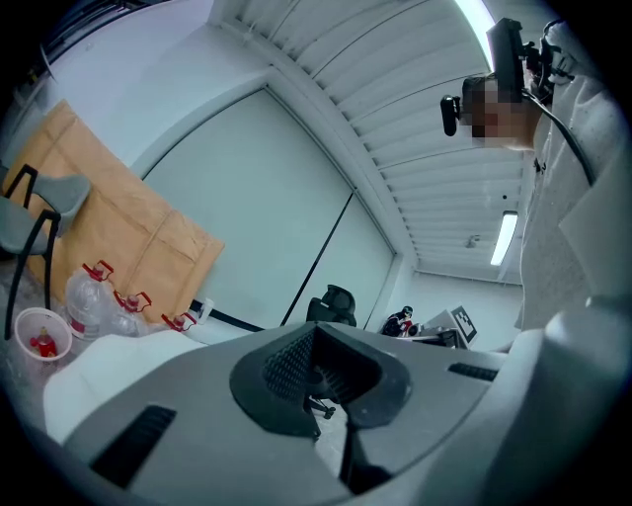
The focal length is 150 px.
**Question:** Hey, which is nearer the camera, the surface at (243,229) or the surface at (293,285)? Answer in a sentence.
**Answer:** I'd say the surface at (243,229).

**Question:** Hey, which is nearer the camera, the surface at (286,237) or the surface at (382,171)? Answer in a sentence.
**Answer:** I'd say the surface at (286,237).

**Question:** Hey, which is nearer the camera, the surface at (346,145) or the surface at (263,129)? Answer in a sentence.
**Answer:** I'd say the surface at (263,129).

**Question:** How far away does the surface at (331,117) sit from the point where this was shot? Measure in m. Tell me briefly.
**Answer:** Depth: 1.3 m.

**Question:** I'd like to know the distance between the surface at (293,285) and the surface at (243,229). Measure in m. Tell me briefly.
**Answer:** Looks like 0.7 m.

